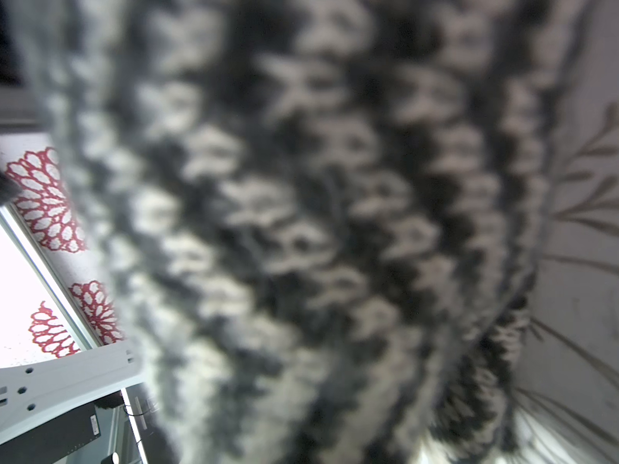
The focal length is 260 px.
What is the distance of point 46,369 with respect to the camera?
0.982 ft

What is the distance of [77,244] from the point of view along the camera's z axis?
608 mm

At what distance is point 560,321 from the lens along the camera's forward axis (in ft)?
0.191

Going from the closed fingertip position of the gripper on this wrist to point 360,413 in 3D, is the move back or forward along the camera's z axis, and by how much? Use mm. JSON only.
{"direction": "back", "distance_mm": 41}

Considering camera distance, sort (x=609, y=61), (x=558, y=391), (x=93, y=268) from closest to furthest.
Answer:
(x=609, y=61)
(x=558, y=391)
(x=93, y=268)

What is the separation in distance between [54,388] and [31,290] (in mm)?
470

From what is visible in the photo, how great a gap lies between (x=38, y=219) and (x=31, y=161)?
4.64 inches

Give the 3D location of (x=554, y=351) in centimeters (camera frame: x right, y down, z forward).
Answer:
(6.2, 2.8, 6.1)

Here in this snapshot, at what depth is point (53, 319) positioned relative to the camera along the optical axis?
2.140 ft

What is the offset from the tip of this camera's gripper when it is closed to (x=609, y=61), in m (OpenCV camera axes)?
(0.043, -0.076, -0.056)

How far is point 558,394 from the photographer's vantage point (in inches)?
2.50

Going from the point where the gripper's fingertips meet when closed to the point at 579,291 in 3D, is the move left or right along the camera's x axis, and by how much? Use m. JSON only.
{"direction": "right", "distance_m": 0.051}

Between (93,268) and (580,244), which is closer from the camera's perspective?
(580,244)

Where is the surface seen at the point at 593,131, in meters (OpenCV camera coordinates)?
(0.053, -0.018, 0.044)

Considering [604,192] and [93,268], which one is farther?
[93,268]

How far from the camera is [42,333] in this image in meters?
0.653

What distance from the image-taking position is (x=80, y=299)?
2.137 feet

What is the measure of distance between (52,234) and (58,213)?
4.6 cm

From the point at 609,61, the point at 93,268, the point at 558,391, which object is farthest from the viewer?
the point at 93,268

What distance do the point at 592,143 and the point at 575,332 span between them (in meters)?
0.040

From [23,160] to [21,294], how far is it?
11.42 inches

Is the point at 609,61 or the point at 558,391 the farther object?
the point at 558,391

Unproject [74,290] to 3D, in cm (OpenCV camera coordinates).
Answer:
(-53.5, 12.4, 64.1)

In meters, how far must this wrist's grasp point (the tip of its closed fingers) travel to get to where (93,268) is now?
0.739

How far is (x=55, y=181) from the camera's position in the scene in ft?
1.772

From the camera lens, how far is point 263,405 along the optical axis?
0.047m

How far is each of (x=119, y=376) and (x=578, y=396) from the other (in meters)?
0.419
